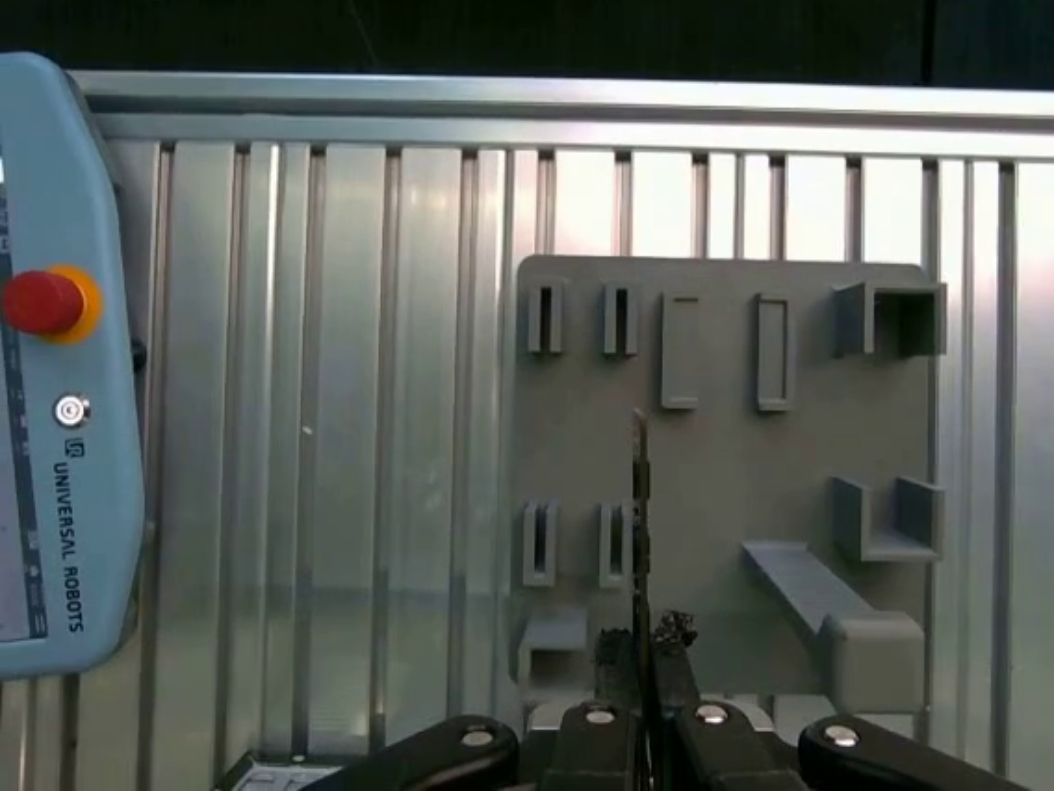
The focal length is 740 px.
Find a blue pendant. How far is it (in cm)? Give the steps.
Pixel: (89, 366)
Edge pixels: (72, 80), (72, 673)
Size in the image = 673 − 80 = 593 px
Real size ≈ 28.1 cm
Depth = focal length × real size ÷ size in the image = 740 × 28.1 ÷ 593 = 35.1 cm
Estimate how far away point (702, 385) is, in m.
0.369
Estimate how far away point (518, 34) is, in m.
1.187
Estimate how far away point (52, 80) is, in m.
0.343
